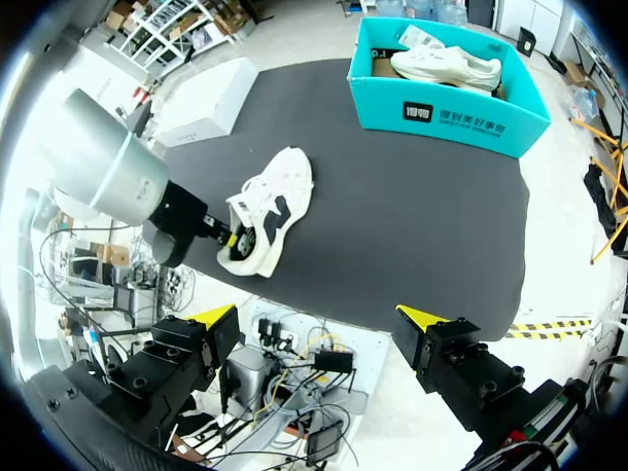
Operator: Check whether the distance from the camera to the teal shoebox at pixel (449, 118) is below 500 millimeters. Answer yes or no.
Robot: yes
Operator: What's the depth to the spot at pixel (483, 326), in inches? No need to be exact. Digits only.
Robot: 12
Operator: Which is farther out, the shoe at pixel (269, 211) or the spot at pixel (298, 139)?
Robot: spot at pixel (298, 139)
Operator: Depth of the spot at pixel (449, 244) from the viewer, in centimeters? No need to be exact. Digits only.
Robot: 35
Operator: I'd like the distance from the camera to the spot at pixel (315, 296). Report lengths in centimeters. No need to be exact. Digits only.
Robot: 43
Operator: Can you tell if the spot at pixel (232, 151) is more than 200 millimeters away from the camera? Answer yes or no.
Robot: yes
